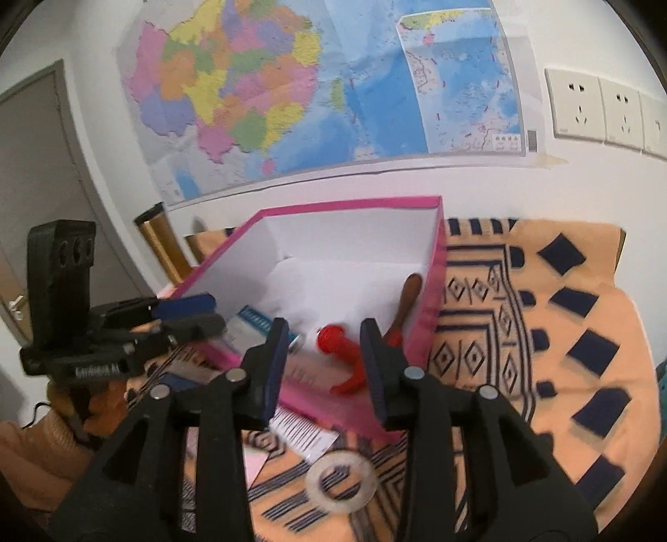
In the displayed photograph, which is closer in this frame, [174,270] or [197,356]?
[197,356]

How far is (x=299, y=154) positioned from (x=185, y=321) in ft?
1.05

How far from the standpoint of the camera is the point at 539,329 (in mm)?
197

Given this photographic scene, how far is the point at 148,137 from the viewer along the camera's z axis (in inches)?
21.76

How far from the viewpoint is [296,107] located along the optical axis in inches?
13.15

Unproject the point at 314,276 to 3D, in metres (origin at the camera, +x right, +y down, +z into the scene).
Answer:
(-0.014, 0.022, 0.400)

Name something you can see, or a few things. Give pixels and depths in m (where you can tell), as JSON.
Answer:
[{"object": "red corkscrew", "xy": [342, 351], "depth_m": 0.244}, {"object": "pink-rimmed white box", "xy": [355, 204], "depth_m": 0.328}, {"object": "orange patterned cloth", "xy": [541, 333]}, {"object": "gold tumbler", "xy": [159, 246], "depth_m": 0.491}, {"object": "tape roll", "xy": [340, 485]}, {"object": "wooden-handled brush", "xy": [405, 297], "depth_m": 0.293}]

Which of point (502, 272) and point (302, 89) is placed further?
point (302, 89)

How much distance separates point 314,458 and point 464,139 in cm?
37.9

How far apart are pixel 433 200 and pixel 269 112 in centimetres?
28.8

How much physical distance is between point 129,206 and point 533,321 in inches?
54.50

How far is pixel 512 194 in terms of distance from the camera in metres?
0.26

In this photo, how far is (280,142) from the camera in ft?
1.26

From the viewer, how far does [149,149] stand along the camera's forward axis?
0.58 meters

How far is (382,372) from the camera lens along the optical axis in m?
0.08

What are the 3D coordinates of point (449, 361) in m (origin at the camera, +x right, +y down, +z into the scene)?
(0.126, 0.100, 0.220)

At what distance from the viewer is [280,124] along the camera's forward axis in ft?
1.19

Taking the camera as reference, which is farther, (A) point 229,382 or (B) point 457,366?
(B) point 457,366
